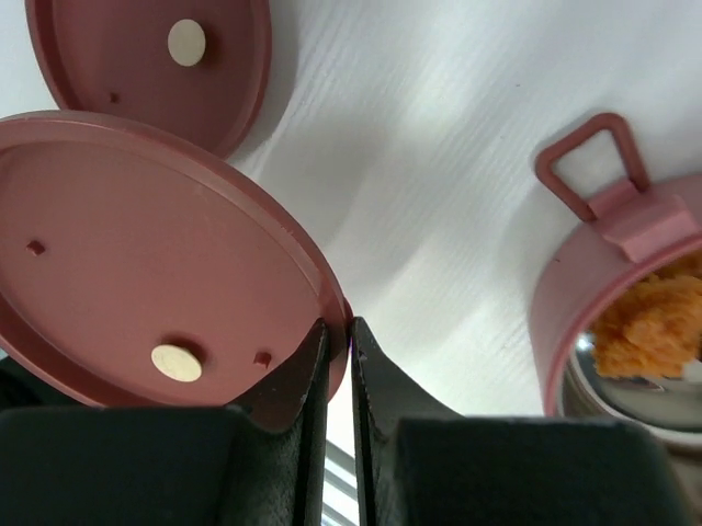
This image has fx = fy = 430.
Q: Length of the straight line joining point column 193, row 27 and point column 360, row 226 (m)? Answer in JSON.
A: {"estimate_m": 0.126}
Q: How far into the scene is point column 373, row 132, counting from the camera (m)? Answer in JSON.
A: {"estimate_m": 0.210}
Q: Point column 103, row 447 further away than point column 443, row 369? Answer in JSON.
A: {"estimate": false}
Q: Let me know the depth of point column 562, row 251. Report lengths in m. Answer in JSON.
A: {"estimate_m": 0.198}
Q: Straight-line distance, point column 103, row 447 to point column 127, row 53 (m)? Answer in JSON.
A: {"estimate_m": 0.255}
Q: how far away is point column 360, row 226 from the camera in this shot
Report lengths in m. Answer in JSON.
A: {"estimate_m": 0.229}
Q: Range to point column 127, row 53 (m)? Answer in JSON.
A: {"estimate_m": 0.228}
